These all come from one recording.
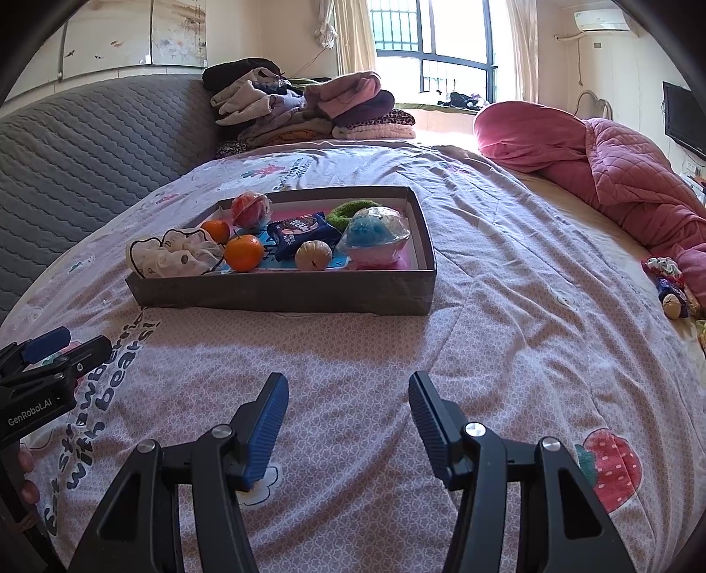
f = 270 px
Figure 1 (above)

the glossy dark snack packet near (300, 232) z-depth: 25.9cm
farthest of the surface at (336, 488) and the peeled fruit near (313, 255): the peeled fruit near (313, 255)
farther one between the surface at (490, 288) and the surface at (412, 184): the surface at (412, 184)
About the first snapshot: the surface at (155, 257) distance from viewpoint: 21.0cm
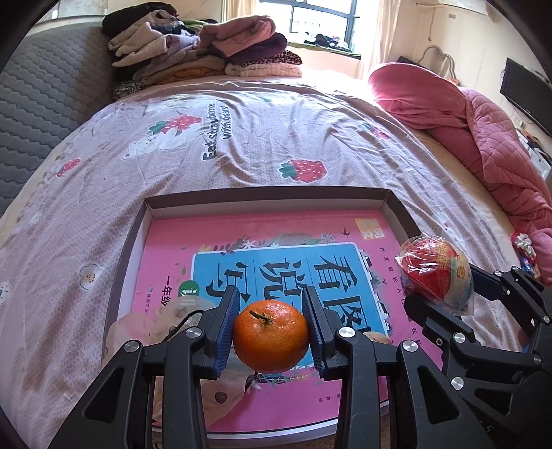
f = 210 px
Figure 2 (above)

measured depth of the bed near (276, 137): 35.3cm
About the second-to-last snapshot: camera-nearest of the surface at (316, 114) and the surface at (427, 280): the surface at (427, 280)
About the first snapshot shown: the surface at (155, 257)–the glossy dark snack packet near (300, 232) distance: 15.0cm
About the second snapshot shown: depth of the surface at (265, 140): 34.5cm
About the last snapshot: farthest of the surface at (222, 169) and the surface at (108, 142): the surface at (108, 142)
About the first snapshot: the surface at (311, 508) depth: 9.9cm
